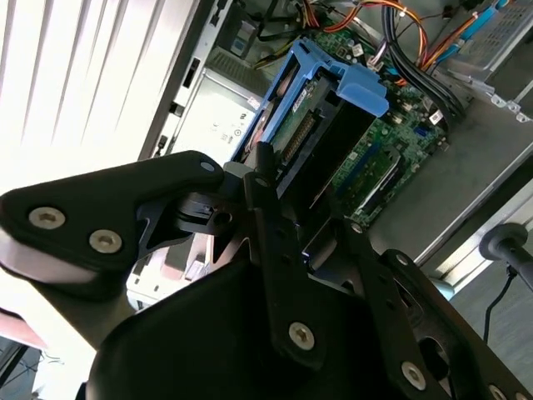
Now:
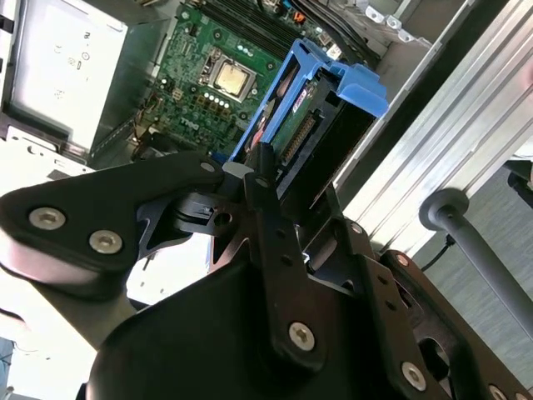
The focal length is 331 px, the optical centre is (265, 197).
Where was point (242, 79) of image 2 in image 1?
hidden
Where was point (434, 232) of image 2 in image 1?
[492, 261]
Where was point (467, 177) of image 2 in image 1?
[528, 213]
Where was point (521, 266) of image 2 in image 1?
out of view
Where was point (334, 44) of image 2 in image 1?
[438, 109]
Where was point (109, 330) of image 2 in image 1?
on the gripper
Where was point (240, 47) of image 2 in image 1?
hidden
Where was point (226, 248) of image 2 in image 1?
on the gripper
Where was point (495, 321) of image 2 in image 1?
[510, 328]
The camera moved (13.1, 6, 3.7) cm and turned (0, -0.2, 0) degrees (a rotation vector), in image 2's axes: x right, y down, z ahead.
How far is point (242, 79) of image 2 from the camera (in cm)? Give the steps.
Match in image 1: hidden, so can't triangulate
Depth ≈ 42.6 cm
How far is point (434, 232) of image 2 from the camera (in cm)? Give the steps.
Match in image 1: (492, 261)
Lens distortion: small
Without the rotation = (492, 261) rotated by (0, 0.2, 0) degrees = (494, 261)
Disparity in x = 494 − 434 = 60 px
Pixels from centre = 494 − 265 = 229 px
Depth = (focal length × move right − pixels from centre × move ahead) / disparity = (331 × 13.1 − 229 × 3.7) / 60 = (4336.1 − 847.3) / 60 = 3488.8 / 60 = 58.1 cm
